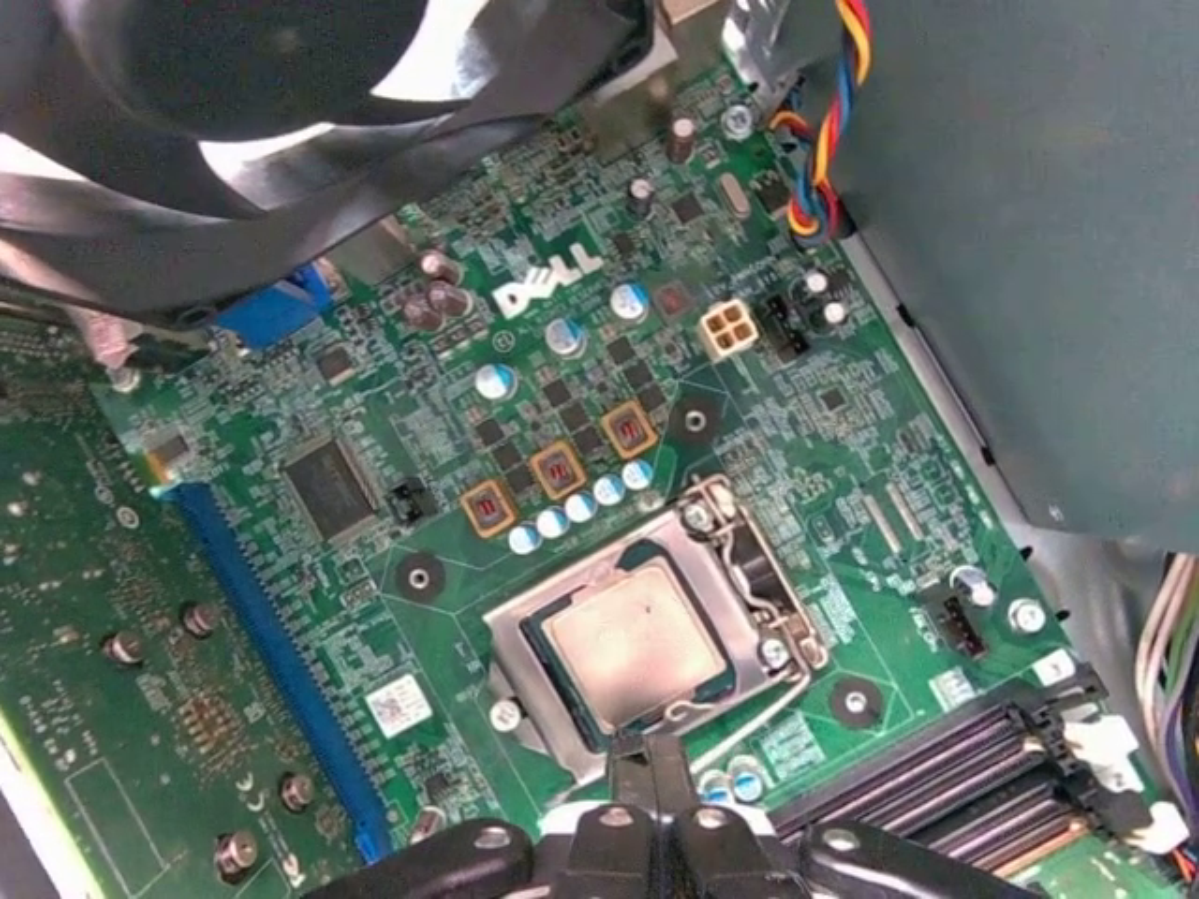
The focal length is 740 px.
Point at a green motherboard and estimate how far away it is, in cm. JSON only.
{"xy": [377, 472], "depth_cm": 17.8}
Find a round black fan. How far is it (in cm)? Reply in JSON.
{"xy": [115, 85], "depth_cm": 7.4}
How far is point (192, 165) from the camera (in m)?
0.10
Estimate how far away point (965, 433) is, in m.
0.18
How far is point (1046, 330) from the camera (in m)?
0.13
